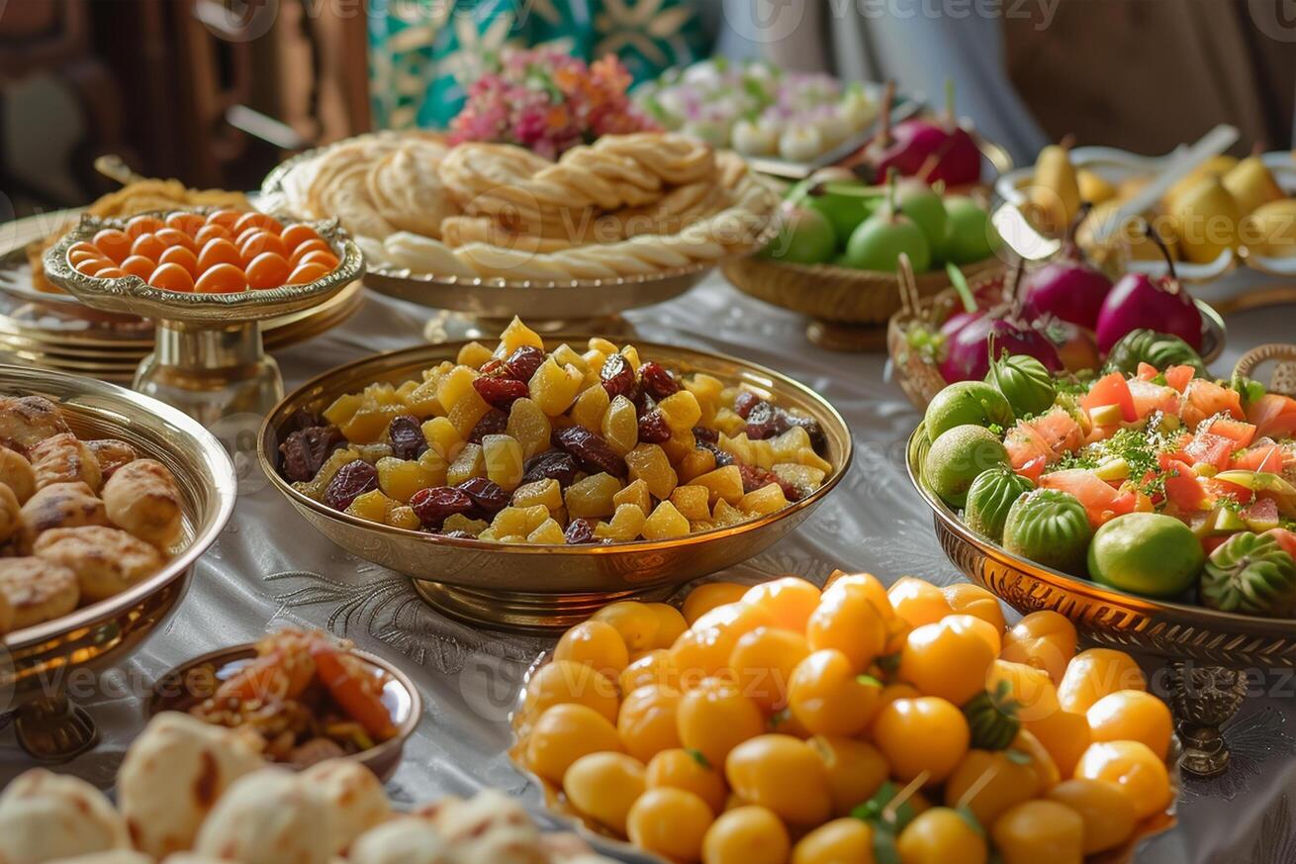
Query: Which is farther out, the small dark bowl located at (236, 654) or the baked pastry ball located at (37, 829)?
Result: The small dark bowl
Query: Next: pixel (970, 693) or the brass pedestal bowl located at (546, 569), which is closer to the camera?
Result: Pixel (970, 693)
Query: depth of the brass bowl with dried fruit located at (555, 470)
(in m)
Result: 1.136 m
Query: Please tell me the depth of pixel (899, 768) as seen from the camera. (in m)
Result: 0.904 m
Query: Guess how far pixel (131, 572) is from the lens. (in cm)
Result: 95.8 cm
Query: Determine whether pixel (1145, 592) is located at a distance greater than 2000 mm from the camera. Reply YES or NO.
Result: NO
